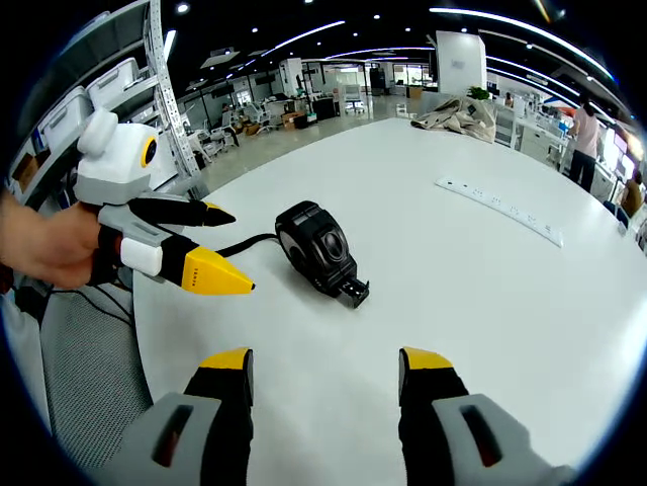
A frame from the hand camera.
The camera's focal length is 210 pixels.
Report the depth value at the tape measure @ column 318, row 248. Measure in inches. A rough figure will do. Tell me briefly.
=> It's about 7 inches away.
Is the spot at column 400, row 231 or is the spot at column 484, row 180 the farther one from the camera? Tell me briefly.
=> The spot at column 484, row 180 is the more distant one.
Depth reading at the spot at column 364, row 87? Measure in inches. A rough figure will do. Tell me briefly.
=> The spot at column 364, row 87 sits about 179 inches away.
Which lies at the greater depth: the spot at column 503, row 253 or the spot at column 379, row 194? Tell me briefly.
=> I'd go with the spot at column 379, row 194.
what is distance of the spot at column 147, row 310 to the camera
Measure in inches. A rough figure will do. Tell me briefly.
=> Roughly 10 inches from the viewpoint.
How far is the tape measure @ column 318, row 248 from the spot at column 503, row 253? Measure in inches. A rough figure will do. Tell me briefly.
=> Around 10 inches, point to point.
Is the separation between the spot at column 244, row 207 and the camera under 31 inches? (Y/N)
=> Y
